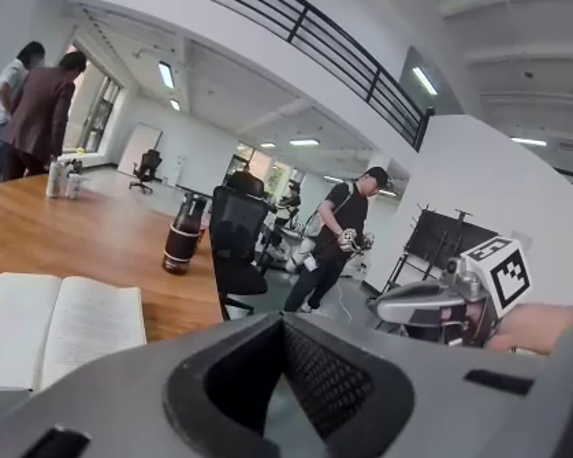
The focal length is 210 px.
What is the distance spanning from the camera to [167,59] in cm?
249.1

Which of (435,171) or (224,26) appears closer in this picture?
(224,26)

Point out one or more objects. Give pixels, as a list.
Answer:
- book [41, 328]

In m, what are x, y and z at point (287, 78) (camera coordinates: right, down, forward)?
(0.028, -1.807, 2.115)

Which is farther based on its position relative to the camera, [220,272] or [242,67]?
[242,67]

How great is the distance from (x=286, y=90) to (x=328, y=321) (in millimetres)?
3632

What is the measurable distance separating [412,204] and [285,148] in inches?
129.65

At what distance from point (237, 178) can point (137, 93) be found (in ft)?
19.12

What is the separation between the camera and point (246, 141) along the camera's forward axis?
526.3 cm

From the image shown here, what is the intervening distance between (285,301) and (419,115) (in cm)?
426.9

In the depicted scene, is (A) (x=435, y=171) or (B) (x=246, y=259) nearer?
(B) (x=246, y=259)

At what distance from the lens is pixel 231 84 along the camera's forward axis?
3232 mm

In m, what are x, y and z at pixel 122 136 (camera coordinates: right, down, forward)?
(-4.831, -2.661, 4.702)

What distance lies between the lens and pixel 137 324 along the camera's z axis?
0.32m

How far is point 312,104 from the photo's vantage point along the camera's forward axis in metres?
2.57

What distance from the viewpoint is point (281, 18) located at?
1.91 m

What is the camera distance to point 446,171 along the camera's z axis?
116.33 inches

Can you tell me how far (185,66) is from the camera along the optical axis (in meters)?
2.53
